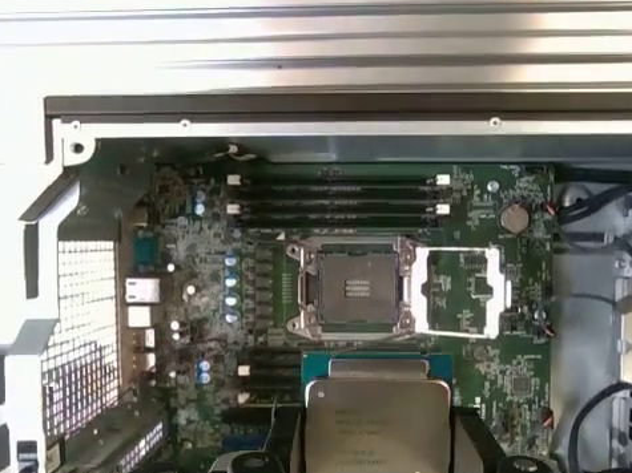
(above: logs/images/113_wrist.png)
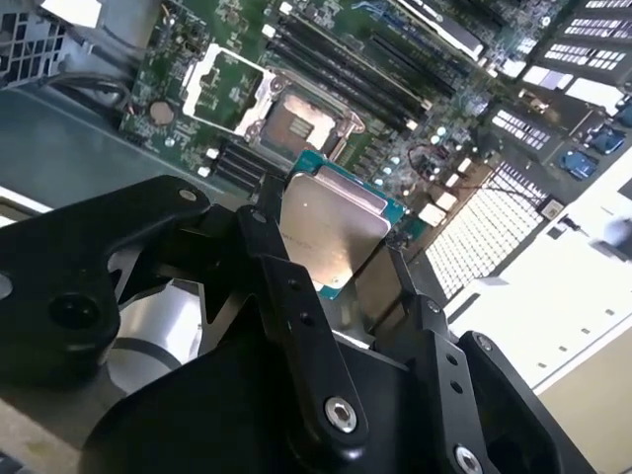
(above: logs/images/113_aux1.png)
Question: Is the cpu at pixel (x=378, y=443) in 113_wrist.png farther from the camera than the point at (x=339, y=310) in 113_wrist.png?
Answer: no

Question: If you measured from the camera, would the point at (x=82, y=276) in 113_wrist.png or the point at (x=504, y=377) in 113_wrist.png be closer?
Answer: point at (x=82, y=276) in 113_wrist.png

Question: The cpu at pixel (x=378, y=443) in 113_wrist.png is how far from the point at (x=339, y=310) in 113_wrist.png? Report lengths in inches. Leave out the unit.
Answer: 9.1

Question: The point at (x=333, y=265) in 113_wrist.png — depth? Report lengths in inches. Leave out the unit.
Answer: 15.1

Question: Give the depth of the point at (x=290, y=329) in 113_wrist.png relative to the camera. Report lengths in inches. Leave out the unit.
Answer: 15.2

